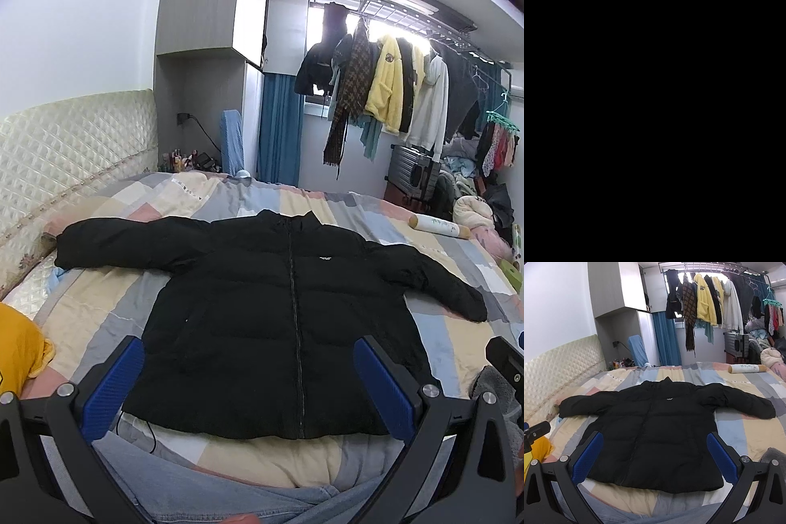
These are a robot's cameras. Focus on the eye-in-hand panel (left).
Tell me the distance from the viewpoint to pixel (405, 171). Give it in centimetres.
The depth is 186.7 cm.

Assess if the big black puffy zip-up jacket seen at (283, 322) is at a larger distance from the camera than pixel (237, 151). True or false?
false

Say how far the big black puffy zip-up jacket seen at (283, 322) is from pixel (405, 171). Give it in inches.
It's about 83.5 in.

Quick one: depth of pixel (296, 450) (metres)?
Roughly 0.301 m from the viewpoint.

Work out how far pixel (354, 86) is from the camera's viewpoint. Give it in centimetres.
It's roughly 106.5 cm from the lens.

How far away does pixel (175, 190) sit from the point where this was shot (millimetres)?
It's roughly 919 mm from the lens.

